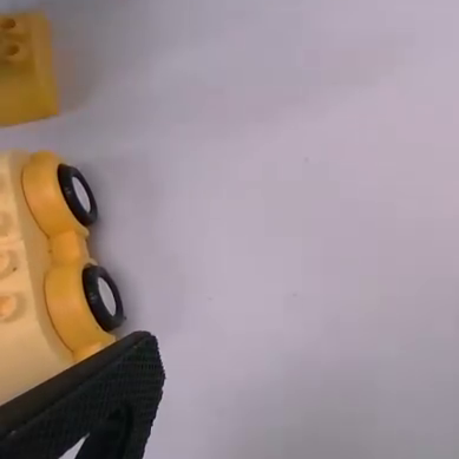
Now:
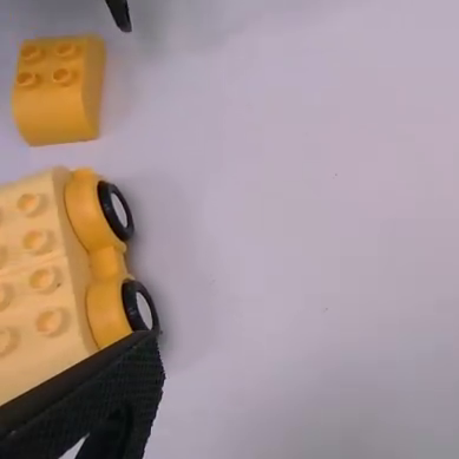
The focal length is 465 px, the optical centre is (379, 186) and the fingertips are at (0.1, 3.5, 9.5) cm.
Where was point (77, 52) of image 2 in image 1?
[26, 28]
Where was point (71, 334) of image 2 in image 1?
[27, 319]
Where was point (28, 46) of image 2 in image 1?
out of view
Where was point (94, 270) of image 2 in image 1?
[54, 255]
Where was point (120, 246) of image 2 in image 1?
[82, 230]
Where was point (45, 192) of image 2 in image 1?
[2, 175]
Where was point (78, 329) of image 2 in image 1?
[35, 315]
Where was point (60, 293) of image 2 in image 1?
[16, 278]
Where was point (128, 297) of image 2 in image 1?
[88, 282]
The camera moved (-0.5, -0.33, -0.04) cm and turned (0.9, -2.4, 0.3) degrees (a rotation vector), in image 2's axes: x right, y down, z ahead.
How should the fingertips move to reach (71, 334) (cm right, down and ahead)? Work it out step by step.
Match in image 1: (27, 319)
Lens distortion: small
Corrected for the turn = (27, 319) rotated by (-0.9, 2.4, -0.3) degrees = (56, 325)
Parallax in x = 56 - 71 = -15 px
Pixels from centre = 56 - 379 = -323 px
Depth = (focal length * move right - pixels from centre * move ahead) / parallax = (465 * (-0.5) - (-323) * (-0.04)) / (-15) = (-232.5 - 12.92) / (-15) = -245.42 / (-15) = 16.4 cm
Right of the camera ~ -11.1 cm
Down from the camera ~ 5.3 cm
Offset = (right, down, depth) - fingertips = (-11.1, 5.3, 16.4) - (0.1, 3.5, 9.5) = (-11.2, 1.8, 6.9) cm
Is that point where the fingertips would close? no
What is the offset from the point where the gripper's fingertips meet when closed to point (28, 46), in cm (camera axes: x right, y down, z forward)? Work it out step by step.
Match in image 1: out of view, so can't triangulate
Depth ~ 23.0 cm
Right of the camera ~ -17.6 cm
Down from the camera ~ -7.0 cm
Offset = (right, down, depth) - fingertips = (-17.6, -7.0, 23.0) - (0.1, 3.5, 9.5) = (-17.7, -10.5, 13.5) cm
Is that point where the fingertips would close? no
